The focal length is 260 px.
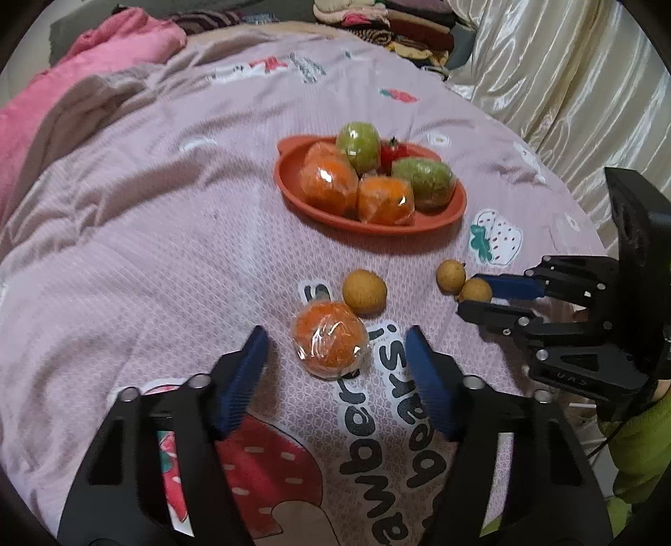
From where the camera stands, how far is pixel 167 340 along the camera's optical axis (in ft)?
0.367

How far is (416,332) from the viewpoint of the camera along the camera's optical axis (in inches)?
4.45

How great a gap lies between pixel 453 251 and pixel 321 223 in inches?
4.17

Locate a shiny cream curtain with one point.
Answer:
[566, 84]

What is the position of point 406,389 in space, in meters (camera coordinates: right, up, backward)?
(0.039, -0.066, -0.127)

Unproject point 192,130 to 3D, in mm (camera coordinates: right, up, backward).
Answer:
(-136, 131, -192)

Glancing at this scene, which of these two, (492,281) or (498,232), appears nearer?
(492,281)

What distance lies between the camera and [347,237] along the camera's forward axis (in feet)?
0.561

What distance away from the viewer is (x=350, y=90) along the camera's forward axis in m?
0.315

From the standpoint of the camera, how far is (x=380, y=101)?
30.8 cm

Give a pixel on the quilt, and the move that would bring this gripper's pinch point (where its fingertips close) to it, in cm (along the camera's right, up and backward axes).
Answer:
(168, 252), offset (-10.4, 4.5, -0.7)

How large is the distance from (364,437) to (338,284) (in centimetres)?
8.9

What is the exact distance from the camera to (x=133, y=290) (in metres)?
0.117

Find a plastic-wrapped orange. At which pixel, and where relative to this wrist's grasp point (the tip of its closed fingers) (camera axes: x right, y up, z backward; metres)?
[331,342], offset (-0.001, 0.001, 0.016)

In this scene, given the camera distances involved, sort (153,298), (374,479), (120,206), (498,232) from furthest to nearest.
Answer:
(498,232) > (120,206) > (153,298) > (374,479)

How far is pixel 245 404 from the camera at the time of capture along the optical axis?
8.2cm

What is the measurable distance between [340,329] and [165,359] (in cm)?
9.3

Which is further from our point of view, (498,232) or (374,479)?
(498,232)

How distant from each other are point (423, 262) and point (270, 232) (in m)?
0.107

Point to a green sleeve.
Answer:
[638,454]

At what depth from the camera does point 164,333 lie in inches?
4.45
